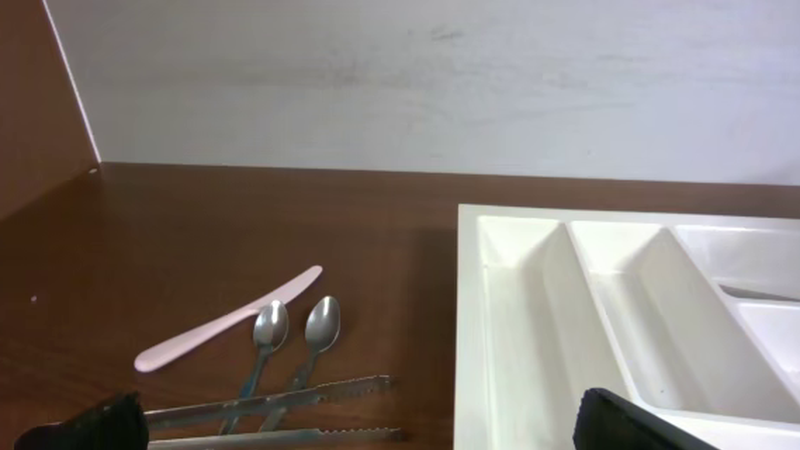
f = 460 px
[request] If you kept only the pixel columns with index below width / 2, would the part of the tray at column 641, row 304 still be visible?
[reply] no
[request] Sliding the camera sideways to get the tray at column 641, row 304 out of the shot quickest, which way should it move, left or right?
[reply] left
